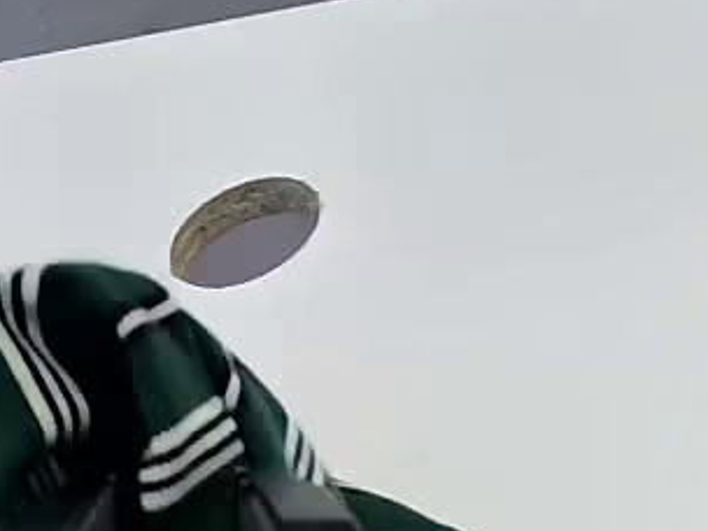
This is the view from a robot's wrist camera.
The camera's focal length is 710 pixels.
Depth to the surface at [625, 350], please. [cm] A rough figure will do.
20 cm

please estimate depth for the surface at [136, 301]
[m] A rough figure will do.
0.10 m

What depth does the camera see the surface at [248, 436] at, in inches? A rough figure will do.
4 in

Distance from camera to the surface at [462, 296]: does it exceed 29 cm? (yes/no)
No

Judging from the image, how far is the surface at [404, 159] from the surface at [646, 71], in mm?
81 mm

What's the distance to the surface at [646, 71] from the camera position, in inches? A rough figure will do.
11 in

